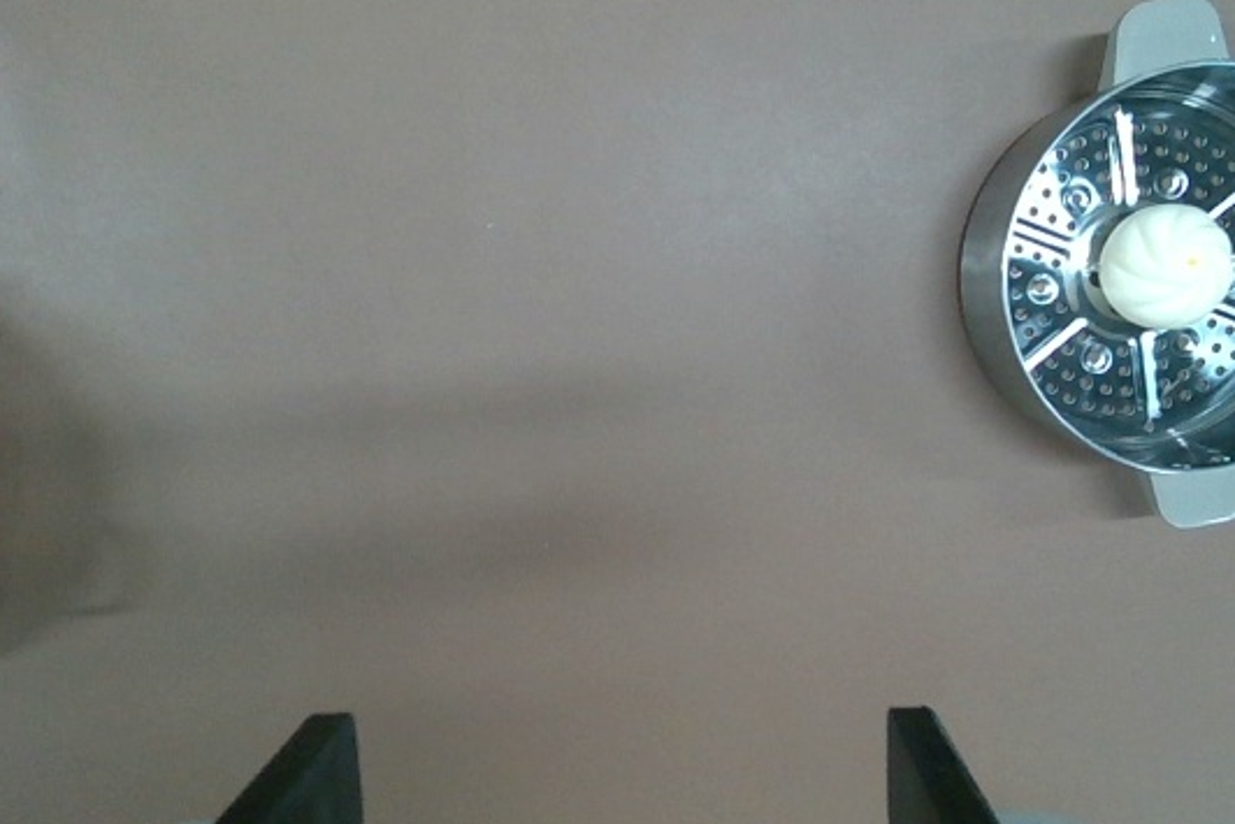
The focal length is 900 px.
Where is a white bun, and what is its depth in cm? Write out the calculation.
Position in the image: (1164, 265)
Edges: (1166, 205), (1166, 328)
Size in the image = 328 - 205 = 123 px
Physical size ~ 7.6 cm
Depth = focal length * physical size / size in the image = 900 * 7.6 / 123 = 55.6 cm
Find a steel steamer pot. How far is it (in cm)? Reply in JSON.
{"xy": [992, 288], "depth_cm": 53.5}
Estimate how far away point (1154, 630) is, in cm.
62.3
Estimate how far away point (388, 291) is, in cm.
58.0
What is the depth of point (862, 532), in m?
0.608
